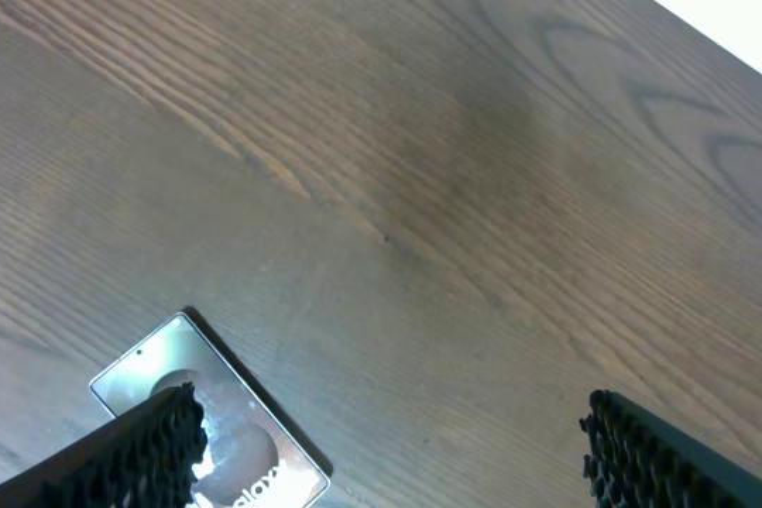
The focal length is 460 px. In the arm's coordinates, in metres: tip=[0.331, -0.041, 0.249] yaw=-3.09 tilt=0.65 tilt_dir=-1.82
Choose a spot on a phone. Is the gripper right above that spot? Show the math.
Phone: pixel (257, 472)
Spot straight below the gripper: (328, 352)
Error right in the picture ≈ -0.046 m
Error up in the picture ≈ -0.082 m
Picture right, in the arm's axes = (cos(yaw), sin(yaw)) = (cos(-3.09), sin(-3.09)) = (-0.999, -0.052)
Picture up, in the arm's axes = (-sin(yaw), cos(yaw)) = (0.052, -0.999)
Move = error right × picture right + error up × picture up = -0.046 × (-0.999, -0.052) + (-0.082) × (0.052, -0.999) = (0.042, 0.084) m
New position = tip + move = (0.331, -0.041) + (0.042, 0.084) = (0.373, 0.043) m
Length of the move = √(0.042² + 0.084²) = 0.094 m
Lined up (within 0.02 m)? 0.094 ≥ 0.02, so no
